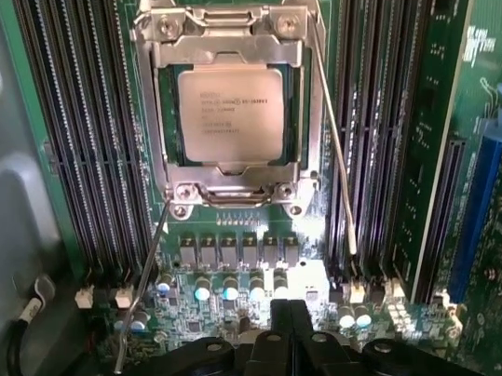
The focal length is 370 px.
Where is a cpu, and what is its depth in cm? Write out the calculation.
Location: (231, 113)
Edges: (179, 117), (284, 112)
Apparent span = √((284 − 179)² + (117 − 112)²) = 105 px
Physical span ≈ 4.4 cm
Depth = focal length × physical span ÷ apparent span = 370 × 4.4 ÷ 105 = 15.5 cm
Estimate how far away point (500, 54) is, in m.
0.150
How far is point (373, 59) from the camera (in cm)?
14.8
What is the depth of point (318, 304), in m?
0.206
